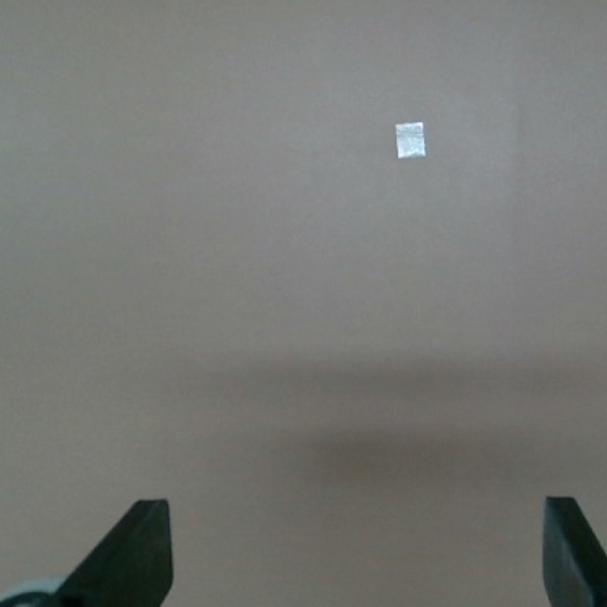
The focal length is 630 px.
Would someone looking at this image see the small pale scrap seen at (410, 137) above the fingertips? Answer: Yep
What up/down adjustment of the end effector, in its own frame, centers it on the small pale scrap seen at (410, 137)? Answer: Up: 14.5 centimetres
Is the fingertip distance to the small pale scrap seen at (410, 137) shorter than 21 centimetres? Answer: Nope
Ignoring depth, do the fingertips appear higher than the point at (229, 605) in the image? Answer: Yep
